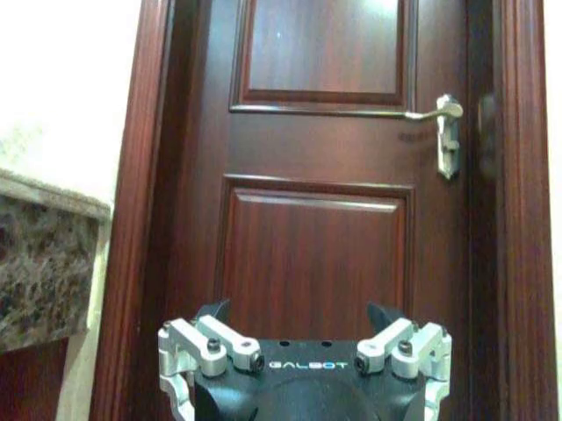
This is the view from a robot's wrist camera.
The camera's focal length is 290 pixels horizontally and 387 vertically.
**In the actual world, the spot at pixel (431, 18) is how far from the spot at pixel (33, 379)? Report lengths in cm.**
102.7 cm

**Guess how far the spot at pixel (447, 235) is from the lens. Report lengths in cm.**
61.1 cm

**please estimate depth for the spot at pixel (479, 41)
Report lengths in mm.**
605 mm

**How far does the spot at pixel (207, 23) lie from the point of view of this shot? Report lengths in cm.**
72.9 cm

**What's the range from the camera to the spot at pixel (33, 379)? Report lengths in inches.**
21.4 in

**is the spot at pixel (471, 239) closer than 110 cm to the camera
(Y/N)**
Y

